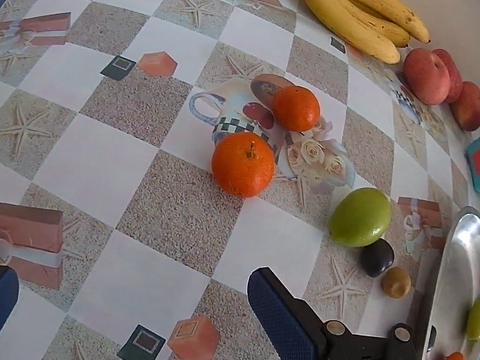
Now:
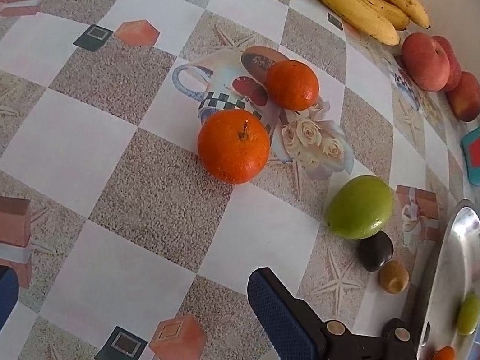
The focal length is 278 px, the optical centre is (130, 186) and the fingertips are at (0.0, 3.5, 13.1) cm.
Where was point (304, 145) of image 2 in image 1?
[308, 163]
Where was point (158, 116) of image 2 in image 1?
[177, 139]
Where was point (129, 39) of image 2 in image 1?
[150, 70]
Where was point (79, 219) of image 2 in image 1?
[107, 229]
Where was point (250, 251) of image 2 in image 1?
[259, 259]
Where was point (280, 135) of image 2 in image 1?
[285, 154]
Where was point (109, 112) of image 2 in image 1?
[134, 135]
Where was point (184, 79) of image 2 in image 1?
[200, 106]
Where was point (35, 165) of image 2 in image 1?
[68, 181]
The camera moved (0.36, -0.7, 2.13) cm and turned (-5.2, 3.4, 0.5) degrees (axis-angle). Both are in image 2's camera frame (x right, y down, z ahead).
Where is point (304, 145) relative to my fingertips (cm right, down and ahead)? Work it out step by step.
Same point in image 1: (308, 163)
Lens distortion: too large to triangulate
Depth ≈ 16.1 cm
Right of the camera ≈ 11.8 cm
Down from the camera ≈ -2.8 cm
From the fingertips = (right, down, depth) - fingertips = (11.8, -2.8, 16.1) - (0.0, 3.5, 13.1) = (11.8, -6.3, 3.0) cm
Would the fingertips close on that exact spot? no
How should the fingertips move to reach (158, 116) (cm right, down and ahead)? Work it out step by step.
Same point in image 1: (177, 139)
Lens distortion: small
With the camera's turn undone = (177, 139) rotated by (5.2, -3.4, -0.5) degrees = (160, 113)
Disparity in y = 113 - 116 = -3 px, too small to triangulate
Depth ≈ 16.5 cm
Right of the camera ≈ 1.7 cm
Down from the camera ≈ -4.3 cm
From the fingertips = (right, down, depth) - fingertips = (1.7, -4.3, 16.5) - (0.0, 3.5, 13.1) = (1.7, -7.8, 3.4) cm
Would the fingertips close on that exact spot? no
